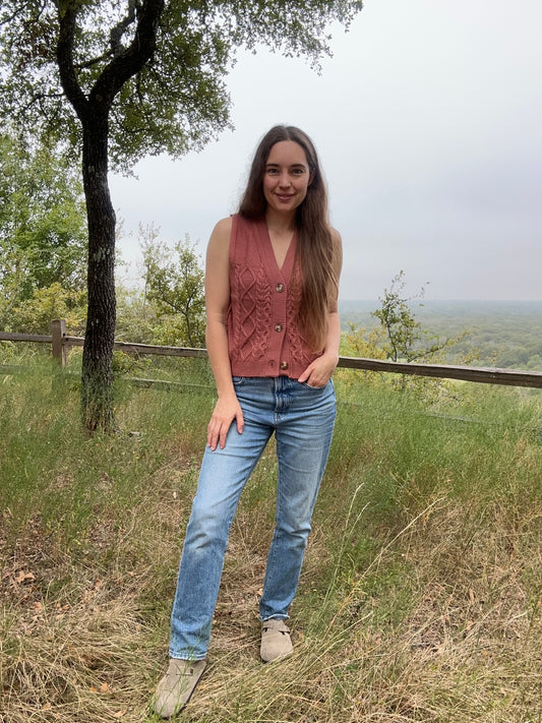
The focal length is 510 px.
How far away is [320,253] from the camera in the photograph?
1.93 metres

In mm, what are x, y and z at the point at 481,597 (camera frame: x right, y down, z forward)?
(1067, 1196, 2574)

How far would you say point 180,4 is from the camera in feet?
17.0

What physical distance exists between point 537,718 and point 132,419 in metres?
3.82

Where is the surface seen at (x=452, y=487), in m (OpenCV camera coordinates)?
(1.12, 0.78, 3.14)

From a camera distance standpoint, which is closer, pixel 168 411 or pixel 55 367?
pixel 168 411

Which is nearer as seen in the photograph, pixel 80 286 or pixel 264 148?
pixel 264 148

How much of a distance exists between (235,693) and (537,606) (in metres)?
1.32

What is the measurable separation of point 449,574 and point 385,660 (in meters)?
0.93

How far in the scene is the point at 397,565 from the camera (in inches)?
98.7

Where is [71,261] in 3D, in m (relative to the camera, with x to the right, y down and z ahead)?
(-8.38, -4.19, 21.34)

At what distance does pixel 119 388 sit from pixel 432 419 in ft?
10.5

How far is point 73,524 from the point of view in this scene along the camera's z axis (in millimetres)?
2771

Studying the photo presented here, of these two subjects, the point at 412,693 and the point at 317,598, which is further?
the point at 317,598

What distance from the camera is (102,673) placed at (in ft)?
6.59

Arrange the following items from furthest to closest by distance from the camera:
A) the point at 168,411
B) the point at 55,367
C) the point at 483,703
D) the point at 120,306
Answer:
the point at 120,306 → the point at 55,367 → the point at 168,411 → the point at 483,703

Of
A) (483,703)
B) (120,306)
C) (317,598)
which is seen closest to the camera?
(483,703)

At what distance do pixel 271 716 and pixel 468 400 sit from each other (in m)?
4.52

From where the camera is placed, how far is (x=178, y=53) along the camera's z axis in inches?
224

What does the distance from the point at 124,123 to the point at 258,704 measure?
6.32 meters

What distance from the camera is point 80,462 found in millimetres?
3420

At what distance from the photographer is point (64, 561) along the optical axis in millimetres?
2717

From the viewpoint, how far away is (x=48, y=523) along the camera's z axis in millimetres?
2820
